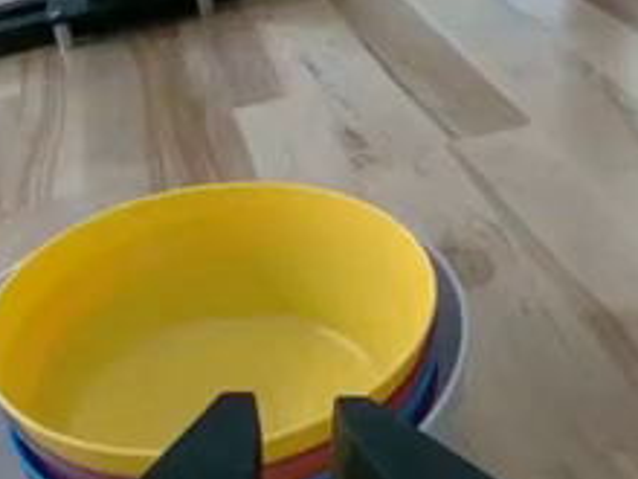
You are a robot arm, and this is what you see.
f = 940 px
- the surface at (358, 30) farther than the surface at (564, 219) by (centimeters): 24.2
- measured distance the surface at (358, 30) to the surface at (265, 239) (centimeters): 38.7
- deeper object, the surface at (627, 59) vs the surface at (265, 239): surface at (627, 59)
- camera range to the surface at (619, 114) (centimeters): 49.8
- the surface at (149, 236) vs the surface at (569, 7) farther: surface at (569, 7)
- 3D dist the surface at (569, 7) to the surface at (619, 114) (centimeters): 16.6
